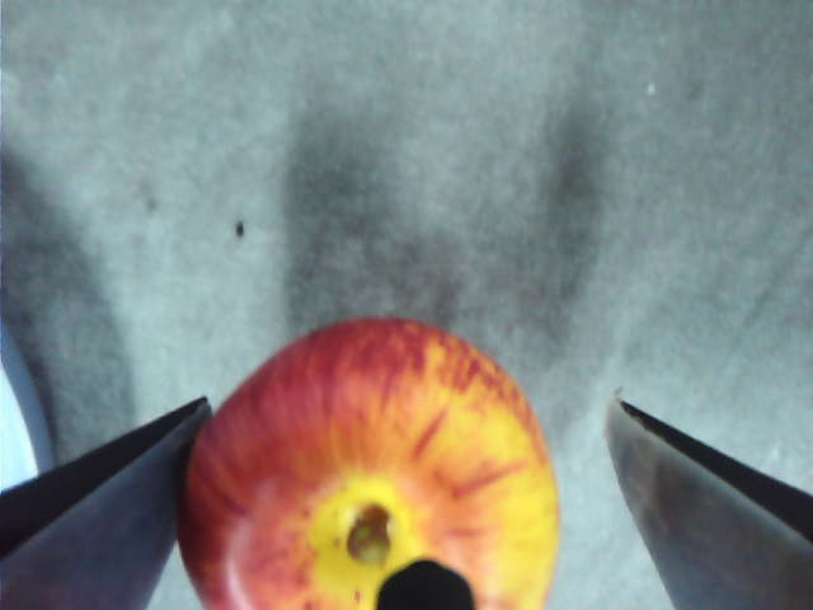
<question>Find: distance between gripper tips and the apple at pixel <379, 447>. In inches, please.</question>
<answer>1.6</answer>
